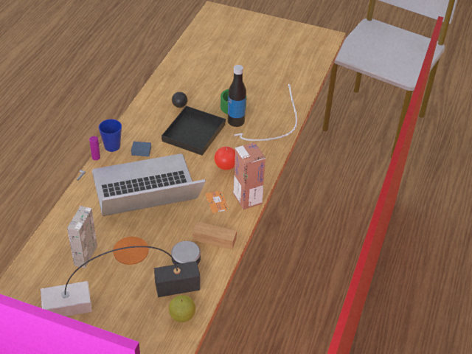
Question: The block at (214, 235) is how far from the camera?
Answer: 7.4 feet

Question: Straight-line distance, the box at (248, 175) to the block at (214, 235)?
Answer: 0.7 feet

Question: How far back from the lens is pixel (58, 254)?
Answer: 7.3 feet

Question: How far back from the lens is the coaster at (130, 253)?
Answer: 7.3 feet

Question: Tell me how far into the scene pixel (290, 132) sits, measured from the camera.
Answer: 8.6 feet

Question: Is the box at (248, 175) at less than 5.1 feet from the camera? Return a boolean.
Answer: false

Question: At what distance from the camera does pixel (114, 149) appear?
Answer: 8.3 feet

